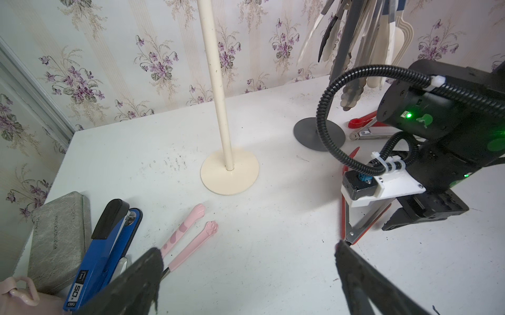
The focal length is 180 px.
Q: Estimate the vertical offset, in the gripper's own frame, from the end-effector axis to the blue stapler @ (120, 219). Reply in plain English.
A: Shift 5.6 in down.
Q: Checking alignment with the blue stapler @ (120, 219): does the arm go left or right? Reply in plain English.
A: The answer is left.
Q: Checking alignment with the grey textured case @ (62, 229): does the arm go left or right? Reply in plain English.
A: The answer is left.
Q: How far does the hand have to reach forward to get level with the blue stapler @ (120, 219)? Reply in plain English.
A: I'd say 6.5 in.
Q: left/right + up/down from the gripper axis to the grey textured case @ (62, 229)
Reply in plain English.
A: You'd move 12.7 in left and 6.1 in down.
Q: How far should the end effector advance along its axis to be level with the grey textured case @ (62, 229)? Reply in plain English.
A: The grey textured case @ (62, 229): 6.1 in.
